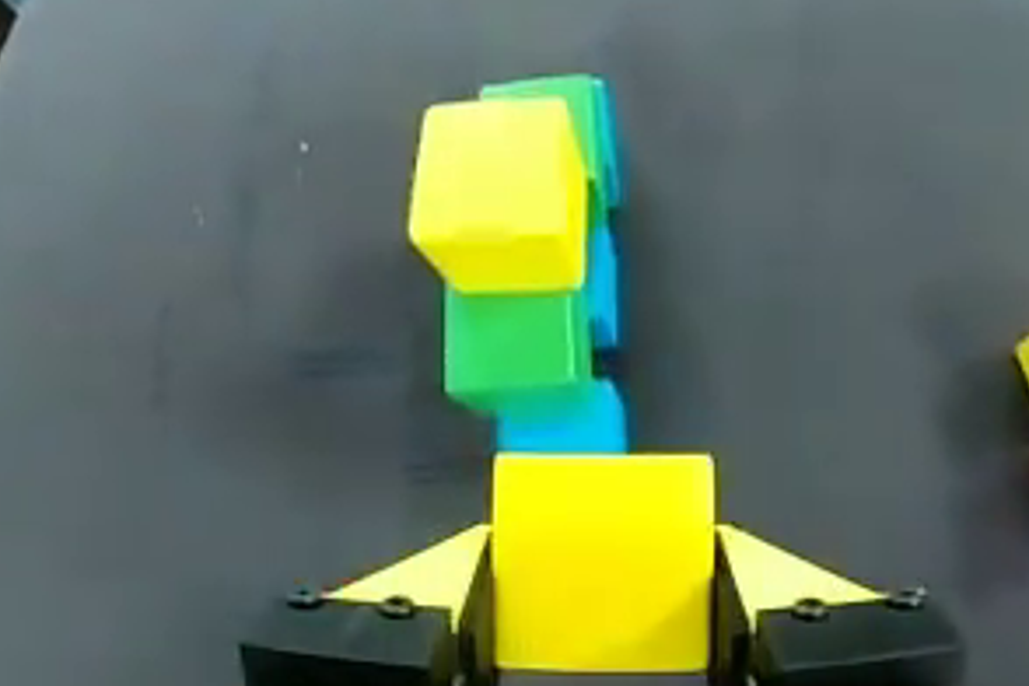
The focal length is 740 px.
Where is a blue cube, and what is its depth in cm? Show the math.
Location: (586, 425)
Edge pixels: (498, 418), (624, 418)
Size in pixels = 624 - 498 = 126 px
Real size: about 3.2 cm
Depth = focal length * real size / size in pixels = 740 * 3.2 / 126 = 18.8 cm
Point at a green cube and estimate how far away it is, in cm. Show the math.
Location: (516, 348)
Edge pixels: (446, 350), (589, 350)
Size in pixels = 589 - 446 = 143 px
Real size: about 3.2 cm
Depth = focal length * real size / size in pixels = 740 * 3.2 / 143 = 16.6 cm
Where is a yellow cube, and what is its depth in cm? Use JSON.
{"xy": [603, 540], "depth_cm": 10.0}
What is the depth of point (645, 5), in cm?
27.1
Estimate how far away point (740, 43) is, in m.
0.260
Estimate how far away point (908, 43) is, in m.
0.252
